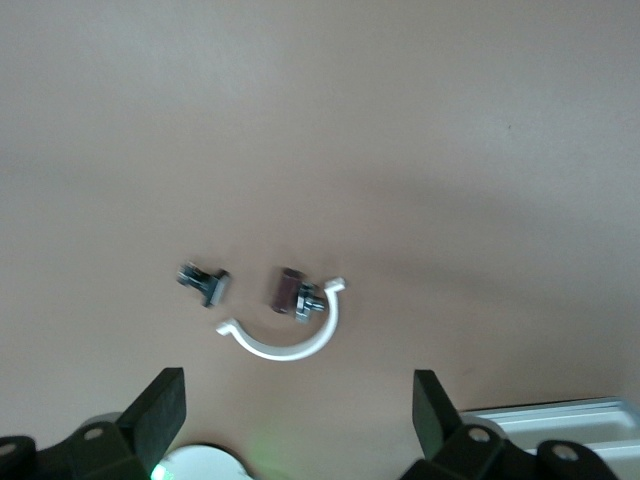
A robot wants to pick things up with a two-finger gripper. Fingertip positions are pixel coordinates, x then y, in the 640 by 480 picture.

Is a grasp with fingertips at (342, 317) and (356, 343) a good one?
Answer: No

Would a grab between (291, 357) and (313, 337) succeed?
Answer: No

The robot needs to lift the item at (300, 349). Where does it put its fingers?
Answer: [[297, 330], [317, 359]]

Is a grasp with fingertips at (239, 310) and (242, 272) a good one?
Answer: No

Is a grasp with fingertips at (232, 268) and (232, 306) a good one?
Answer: No

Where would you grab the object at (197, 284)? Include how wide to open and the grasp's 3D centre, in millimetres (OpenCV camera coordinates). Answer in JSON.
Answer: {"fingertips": [[172, 273], [230, 290]], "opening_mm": 86, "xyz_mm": [-174, 55, 558]}

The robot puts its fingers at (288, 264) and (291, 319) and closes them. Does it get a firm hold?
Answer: Yes

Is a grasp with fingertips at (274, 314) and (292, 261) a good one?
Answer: Yes

